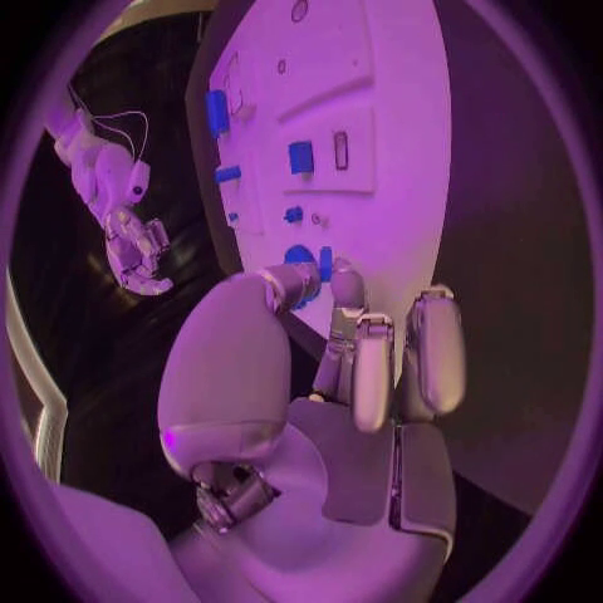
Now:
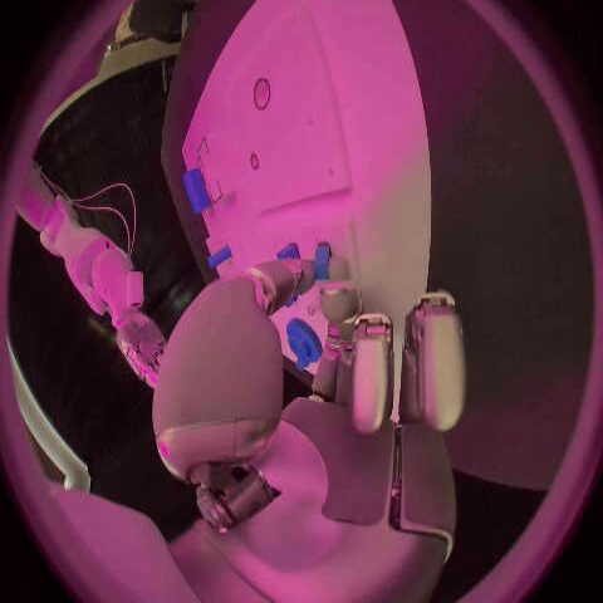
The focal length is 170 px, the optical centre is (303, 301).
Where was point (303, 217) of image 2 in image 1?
[321, 114]
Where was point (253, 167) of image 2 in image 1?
[279, 72]
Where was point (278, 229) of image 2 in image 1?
[293, 132]
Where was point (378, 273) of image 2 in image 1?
[397, 168]
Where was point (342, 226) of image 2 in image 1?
[361, 115]
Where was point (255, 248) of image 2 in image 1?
[266, 162]
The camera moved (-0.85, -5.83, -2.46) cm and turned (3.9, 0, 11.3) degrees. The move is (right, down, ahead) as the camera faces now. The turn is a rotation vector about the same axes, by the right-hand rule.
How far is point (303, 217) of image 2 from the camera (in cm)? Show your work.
In image 1: (321, 114)
Lens distortion: too large to triangulate
Depth by eye ≈ 13.9 cm
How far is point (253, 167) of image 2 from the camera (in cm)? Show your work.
In image 1: (279, 72)
Lens distortion: too large to triangulate
Depth by eye ≈ 14.4 cm
